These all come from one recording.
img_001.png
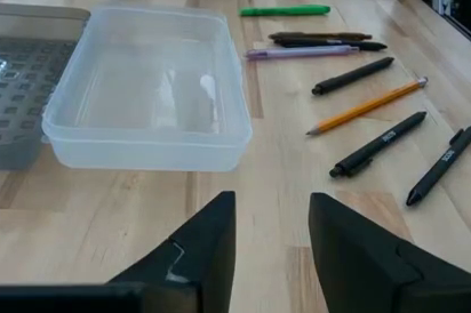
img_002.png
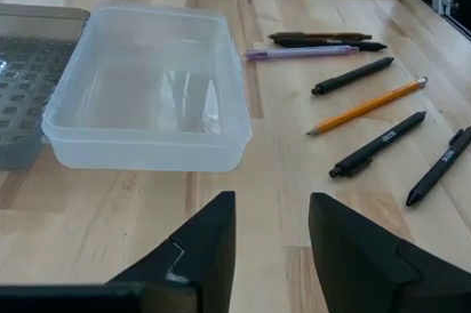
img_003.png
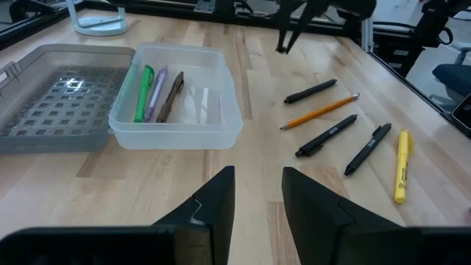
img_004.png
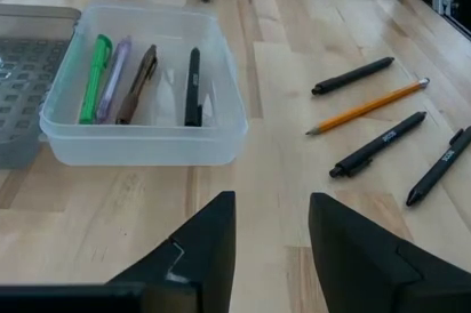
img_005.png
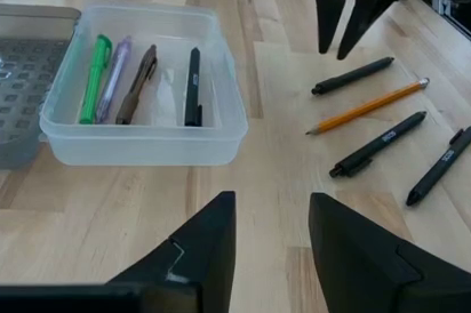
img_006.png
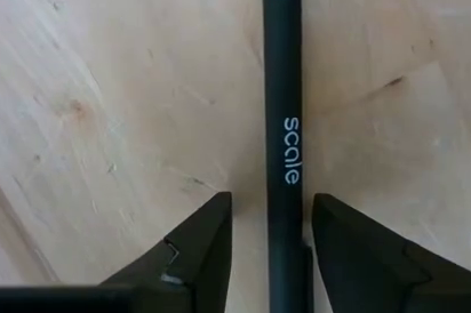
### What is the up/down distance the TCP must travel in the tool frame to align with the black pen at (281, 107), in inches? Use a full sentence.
Looking through the wrist camera, the vertical separation between the gripper's forward line and the black pen at (281, 107) is 1.2 inches up.

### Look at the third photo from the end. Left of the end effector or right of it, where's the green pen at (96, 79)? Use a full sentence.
Aligning the TCP with the green pen at (96, 79) requires a shift to the left.

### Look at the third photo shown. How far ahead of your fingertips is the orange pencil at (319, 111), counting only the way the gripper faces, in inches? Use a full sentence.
In the gripper's forward direction, the gap from the tips to the orange pencil at (319, 111) measures 10.1 inches.

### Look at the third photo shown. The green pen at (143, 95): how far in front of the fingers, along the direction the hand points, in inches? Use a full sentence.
Moving straight along its axis, the tool tip reaches the level of the green pen at (143, 95) after 8.8 inches.

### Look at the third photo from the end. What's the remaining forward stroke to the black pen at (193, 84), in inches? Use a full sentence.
The axial distance from the jaws to the black pen at (193, 84) is 9.5 inches.

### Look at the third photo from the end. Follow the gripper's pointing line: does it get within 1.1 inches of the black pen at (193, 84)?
no

